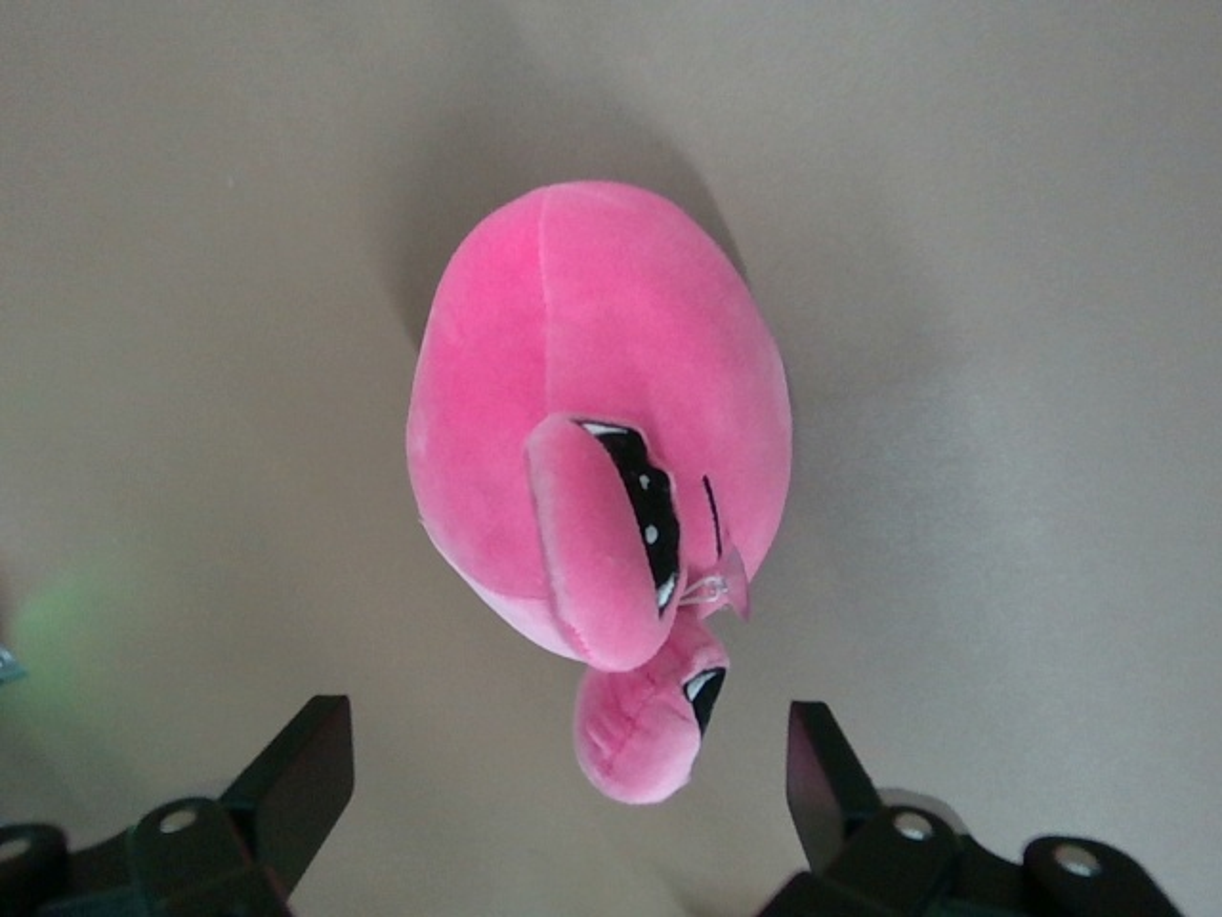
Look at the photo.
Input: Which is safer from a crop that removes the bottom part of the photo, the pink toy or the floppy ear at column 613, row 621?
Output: the pink toy
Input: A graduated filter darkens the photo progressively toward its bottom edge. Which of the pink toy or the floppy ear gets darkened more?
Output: the floppy ear
